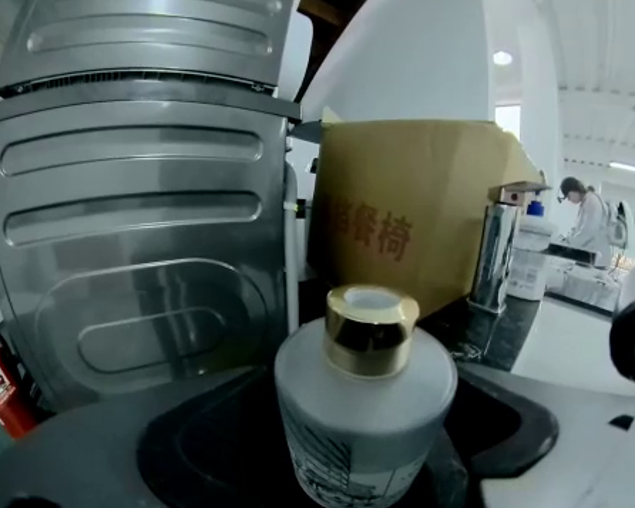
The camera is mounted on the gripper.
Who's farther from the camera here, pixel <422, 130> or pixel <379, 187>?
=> That would be pixel <379, 187>.
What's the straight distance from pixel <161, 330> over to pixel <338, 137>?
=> That's roughly 22.0 in.
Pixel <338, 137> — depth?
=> About 20.5 in from the camera.
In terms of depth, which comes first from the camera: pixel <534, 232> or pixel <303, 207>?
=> Pixel <534, 232>, it seems.
